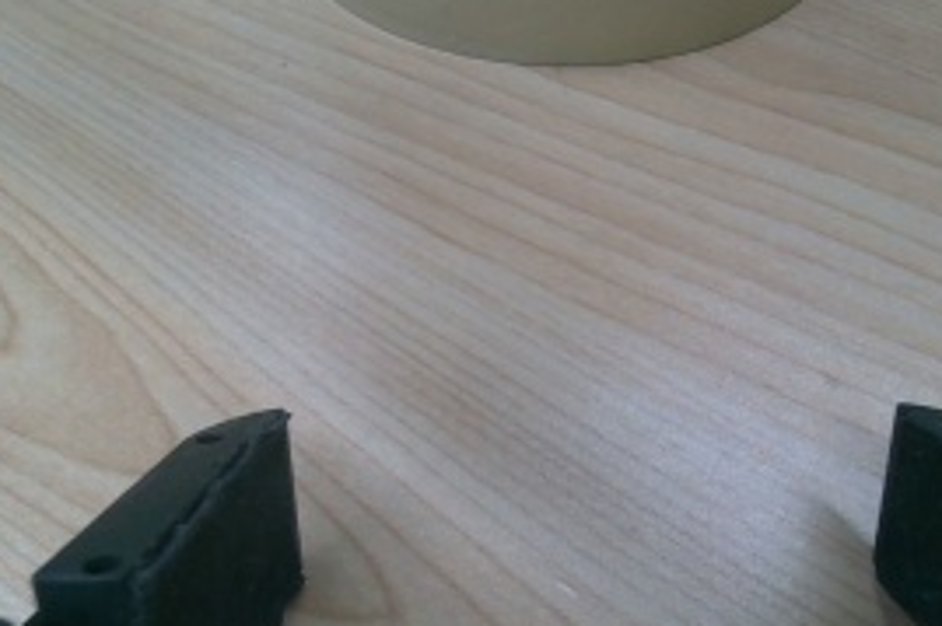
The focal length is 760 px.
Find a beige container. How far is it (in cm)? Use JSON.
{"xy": [572, 15], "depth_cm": 14.1}
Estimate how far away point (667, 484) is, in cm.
10.7
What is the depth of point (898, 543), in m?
0.09
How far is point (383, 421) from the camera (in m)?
0.11
